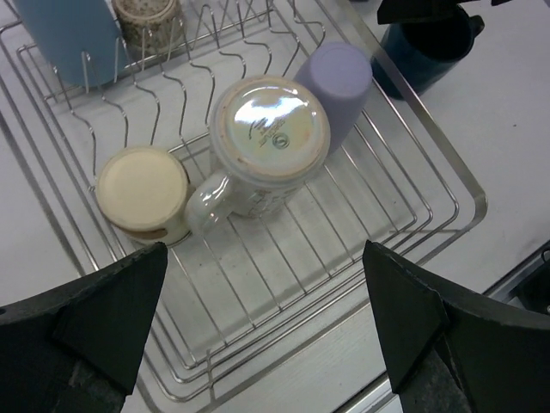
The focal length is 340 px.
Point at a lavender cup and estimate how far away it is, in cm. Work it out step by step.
Location: (337, 73)
Opposite edges: (320, 47), (355, 120)
Size in the image = √((355 − 320)² + (120 − 47)²) = 81 px
Real size ≈ 6.7 cm
Depth = focal length × real size ÷ size in the image = 340 × 6.7 ÷ 81 = 28.1 cm
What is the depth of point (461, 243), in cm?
39.7
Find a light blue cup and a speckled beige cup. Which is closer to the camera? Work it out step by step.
Light blue cup: pixel (65, 27), depth ≈ 27.6 cm
Speckled beige cup: pixel (140, 16), depth ≈ 32.2 cm
Depths: 27.6 < 32.2
Closer: light blue cup
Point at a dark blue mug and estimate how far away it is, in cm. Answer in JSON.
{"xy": [421, 64], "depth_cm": 35.5}
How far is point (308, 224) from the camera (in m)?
0.371
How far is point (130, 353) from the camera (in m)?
0.113
